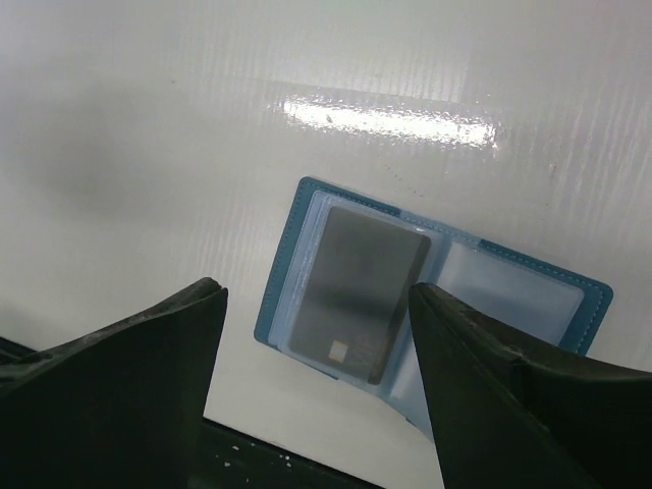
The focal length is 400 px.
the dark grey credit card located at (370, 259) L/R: right
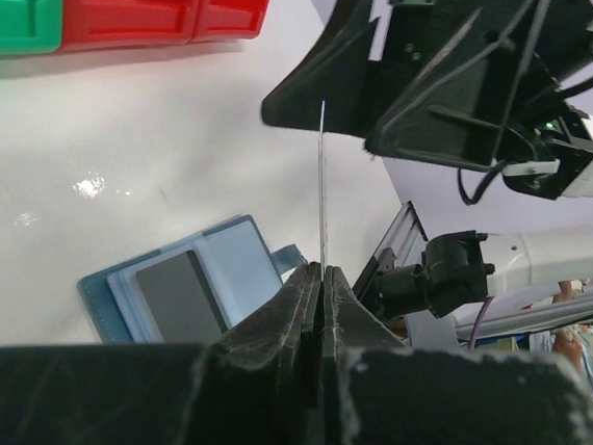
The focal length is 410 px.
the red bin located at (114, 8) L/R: left
